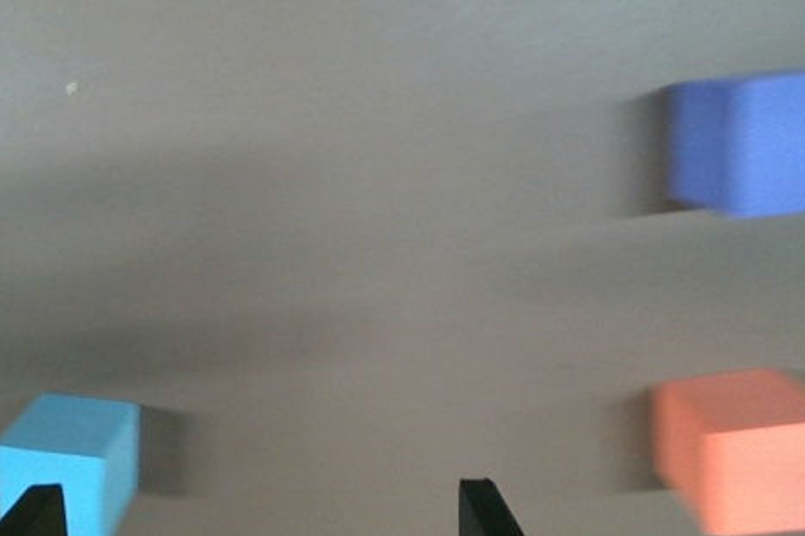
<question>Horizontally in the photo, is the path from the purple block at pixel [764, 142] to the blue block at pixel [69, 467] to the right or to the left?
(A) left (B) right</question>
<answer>(A) left</answer>
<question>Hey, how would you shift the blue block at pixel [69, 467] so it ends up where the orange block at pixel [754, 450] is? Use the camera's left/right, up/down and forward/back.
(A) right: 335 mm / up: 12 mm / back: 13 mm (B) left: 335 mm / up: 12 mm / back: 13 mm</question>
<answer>(A) right: 335 mm / up: 12 mm / back: 13 mm</answer>
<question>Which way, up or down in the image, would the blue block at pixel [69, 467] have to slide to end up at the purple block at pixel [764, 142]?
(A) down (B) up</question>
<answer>(B) up</answer>
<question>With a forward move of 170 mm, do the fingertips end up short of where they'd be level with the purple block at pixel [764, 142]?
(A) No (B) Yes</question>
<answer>(A) No</answer>
